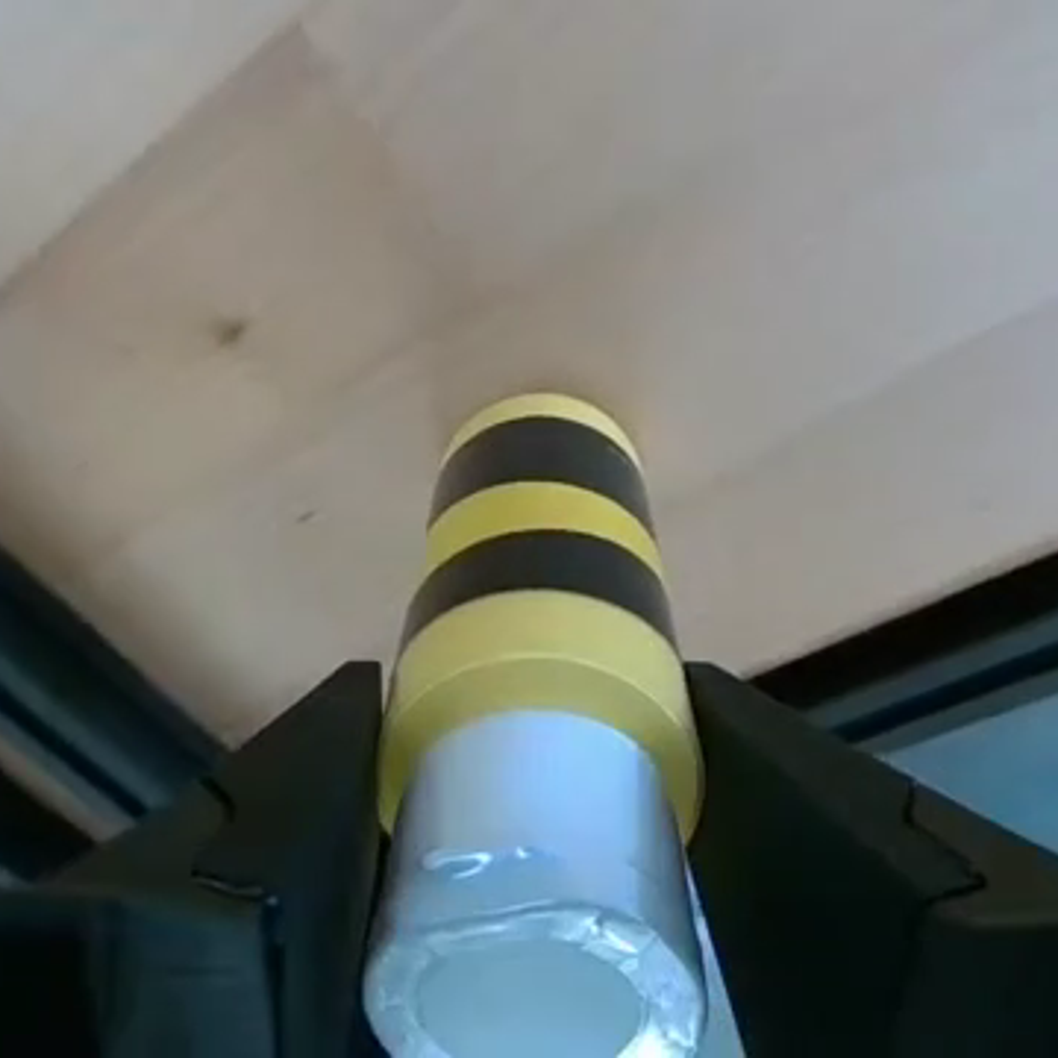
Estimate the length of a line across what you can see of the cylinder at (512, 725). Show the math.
Actual size: about 2.8 cm
Opposite edges: (385, 727), (691, 723)
Size in the image = sqrt((691 - 385)^2 + (727 - 723)^2) = 306 px
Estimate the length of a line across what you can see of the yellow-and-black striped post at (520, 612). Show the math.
Actual size: about 2.7 cm
Opposite edges: (408, 609), (667, 617)
Size in the image = sqrt((667 - 408)^2 + (617 - 609)^2) = 259 px
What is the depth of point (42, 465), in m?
0.18
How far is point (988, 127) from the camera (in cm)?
12.9
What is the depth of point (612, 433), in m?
0.14
